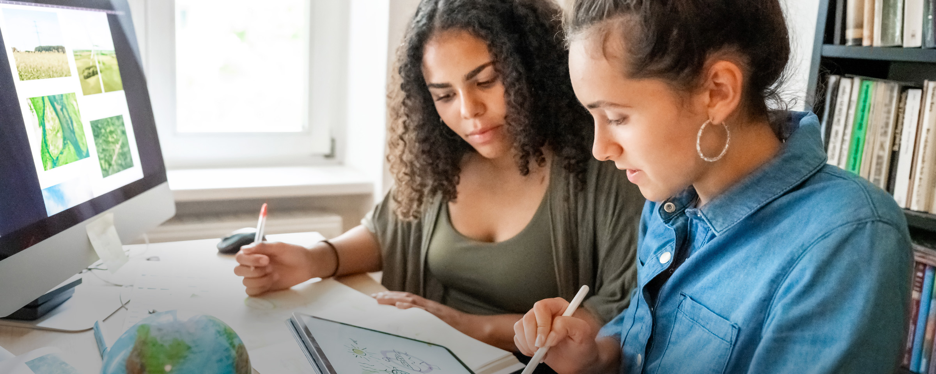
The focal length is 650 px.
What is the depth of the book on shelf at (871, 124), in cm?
112.8
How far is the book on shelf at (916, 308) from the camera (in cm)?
110.5
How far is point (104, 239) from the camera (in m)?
0.905
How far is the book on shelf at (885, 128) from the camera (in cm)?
111.3
